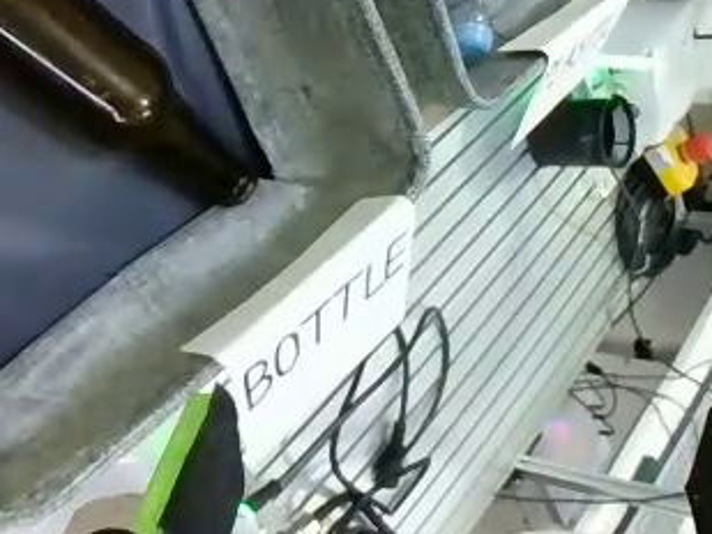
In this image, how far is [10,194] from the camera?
0.381m

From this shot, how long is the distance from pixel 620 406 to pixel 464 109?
2.127 feet

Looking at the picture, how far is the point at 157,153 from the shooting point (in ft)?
1.309

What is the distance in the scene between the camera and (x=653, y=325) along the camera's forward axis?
1.135m

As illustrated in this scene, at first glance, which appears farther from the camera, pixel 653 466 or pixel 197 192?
pixel 653 466

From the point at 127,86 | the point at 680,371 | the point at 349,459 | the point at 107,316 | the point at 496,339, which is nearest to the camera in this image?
the point at 127,86

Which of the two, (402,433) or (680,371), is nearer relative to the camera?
(402,433)

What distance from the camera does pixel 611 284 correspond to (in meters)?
1.097

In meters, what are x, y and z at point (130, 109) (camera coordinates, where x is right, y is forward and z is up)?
(-0.102, 0.362, 0.070)

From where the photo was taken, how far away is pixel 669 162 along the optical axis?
1064 mm

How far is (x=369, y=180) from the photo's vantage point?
0.450 m

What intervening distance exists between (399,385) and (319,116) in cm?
39.9

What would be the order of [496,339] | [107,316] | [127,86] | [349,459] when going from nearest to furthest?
[127,86] → [107,316] → [349,459] → [496,339]

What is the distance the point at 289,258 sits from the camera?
0.431 m

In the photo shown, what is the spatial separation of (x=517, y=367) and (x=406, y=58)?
1.776 feet

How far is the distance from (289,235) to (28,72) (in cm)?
16.7

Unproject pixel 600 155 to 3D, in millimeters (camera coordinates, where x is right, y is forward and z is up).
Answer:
(272, 899, 123)

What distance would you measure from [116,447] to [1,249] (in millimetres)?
124

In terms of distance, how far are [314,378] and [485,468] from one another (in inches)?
21.59

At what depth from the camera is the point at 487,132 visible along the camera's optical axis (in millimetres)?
857

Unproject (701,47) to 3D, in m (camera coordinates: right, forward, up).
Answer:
(0.395, 0.877, 0.250)

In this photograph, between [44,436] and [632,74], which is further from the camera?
[632,74]

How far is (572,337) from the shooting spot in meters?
1.031
